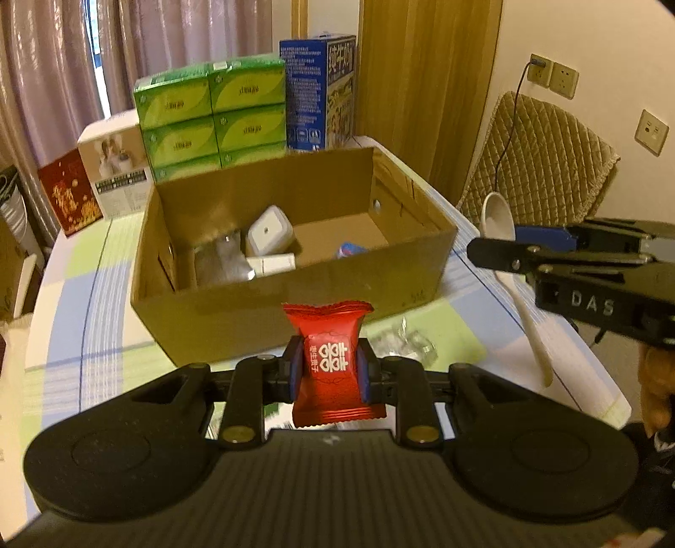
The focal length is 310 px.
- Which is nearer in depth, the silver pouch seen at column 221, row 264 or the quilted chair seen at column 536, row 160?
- The silver pouch is closest.
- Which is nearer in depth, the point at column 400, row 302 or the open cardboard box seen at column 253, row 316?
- The open cardboard box seen at column 253, row 316 is closest.
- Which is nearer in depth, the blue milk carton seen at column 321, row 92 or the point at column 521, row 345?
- The point at column 521, row 345 is closest.
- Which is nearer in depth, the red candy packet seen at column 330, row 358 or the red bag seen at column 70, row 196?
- The red candy packet is closest.
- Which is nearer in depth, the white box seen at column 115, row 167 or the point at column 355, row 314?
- The point at column 355, row 314 is closest.
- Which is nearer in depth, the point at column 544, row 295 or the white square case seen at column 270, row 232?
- The point at column 544, row 295 is closest.
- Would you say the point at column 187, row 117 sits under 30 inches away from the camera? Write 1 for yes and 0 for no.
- 1
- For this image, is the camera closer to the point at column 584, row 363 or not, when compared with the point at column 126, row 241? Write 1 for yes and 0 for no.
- 1
